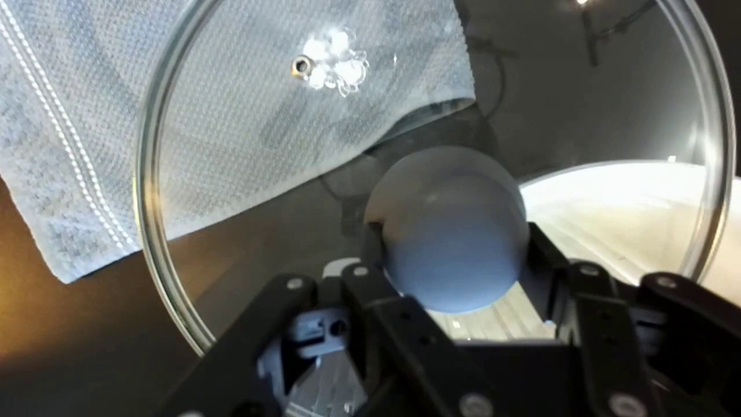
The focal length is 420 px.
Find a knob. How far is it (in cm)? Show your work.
Pixel: (454, 228)
Endpoints: (419, 151), (485, 306)
Size in pixels = √((485 − 419)² + (306 − 151)²) = 168 px
Real size ≈ 6.3 cm
Depth = focal length × real size ÷ size in pixels = 420 × 6.3 ÷ 168 = 15.8 cm
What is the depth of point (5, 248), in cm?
31.6
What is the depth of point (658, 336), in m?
0.115
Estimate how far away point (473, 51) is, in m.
0.273
